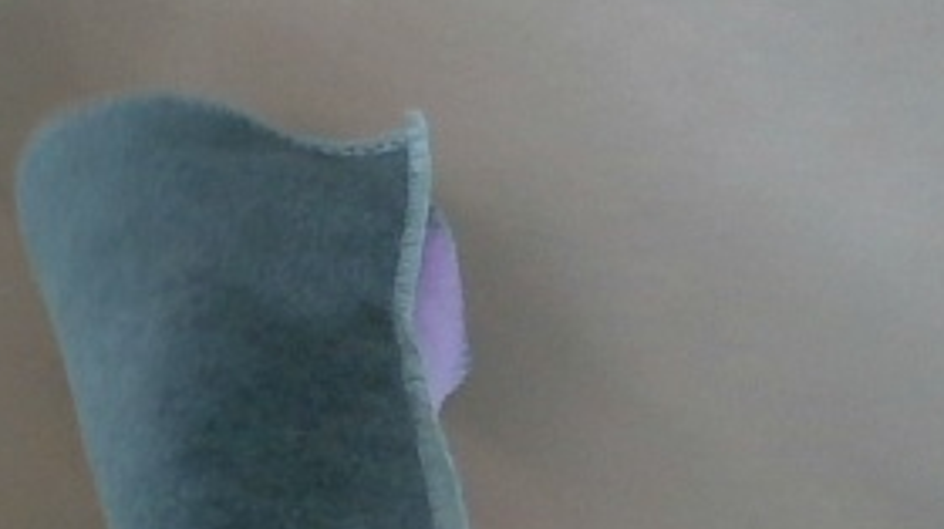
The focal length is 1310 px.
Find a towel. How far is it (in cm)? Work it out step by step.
Pixel: (241, 429)
Endpoints: (99, 490), (439, 408)
Apparent size = √((439 − 99)² + (490 − 408)²) = 350 px
Physical size ≈ 5.2 cm
Distance = focal length × physical size ÷ apparent size = 1310 × 5.2 ÷ 350 = 19.5 cm
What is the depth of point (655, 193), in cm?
55.4
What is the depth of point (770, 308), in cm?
58.4
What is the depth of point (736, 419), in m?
0.60
